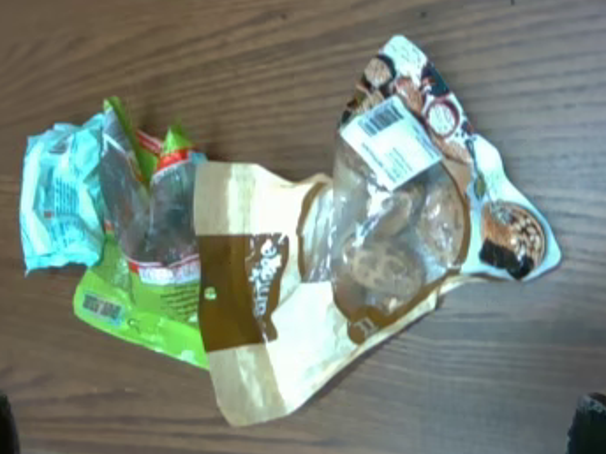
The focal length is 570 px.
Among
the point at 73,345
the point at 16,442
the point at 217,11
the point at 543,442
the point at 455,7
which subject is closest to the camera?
the point at 16,442

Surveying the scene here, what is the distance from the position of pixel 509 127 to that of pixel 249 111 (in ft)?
0.574

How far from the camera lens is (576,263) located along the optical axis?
0.313 metres

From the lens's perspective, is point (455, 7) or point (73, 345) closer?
point (455, 7)

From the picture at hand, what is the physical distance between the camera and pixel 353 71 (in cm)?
37.1

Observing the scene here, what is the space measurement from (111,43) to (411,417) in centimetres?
36.3

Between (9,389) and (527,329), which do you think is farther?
(9,389)

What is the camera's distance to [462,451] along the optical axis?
0.335 meters

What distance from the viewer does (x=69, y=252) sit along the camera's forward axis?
42.7cm

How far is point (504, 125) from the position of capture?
0.331 meters

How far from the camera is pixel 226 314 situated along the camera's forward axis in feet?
1.137

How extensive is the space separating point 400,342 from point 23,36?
16.70 inches

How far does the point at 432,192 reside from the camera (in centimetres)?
31.6

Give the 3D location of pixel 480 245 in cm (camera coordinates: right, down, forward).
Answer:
(9.6, 1.0, 31.1)

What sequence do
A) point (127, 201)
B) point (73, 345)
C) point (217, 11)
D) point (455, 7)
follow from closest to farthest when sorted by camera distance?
1. point (455, 7)
2. point (127, 201)
3. point (217, 11)
4. point (73, 345)

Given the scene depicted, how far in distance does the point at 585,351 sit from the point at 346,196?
0.153 meters

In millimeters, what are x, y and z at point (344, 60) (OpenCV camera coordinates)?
(27, -109, 373)

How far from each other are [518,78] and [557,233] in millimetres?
91

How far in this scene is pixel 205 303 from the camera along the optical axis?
35.0 centimetres

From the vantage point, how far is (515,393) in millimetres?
324

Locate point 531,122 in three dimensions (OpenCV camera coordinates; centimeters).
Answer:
(12.9, -6.0, 32.5)

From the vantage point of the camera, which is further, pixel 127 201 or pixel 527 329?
pixel 127 201

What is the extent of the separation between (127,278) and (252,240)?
107 millimetres
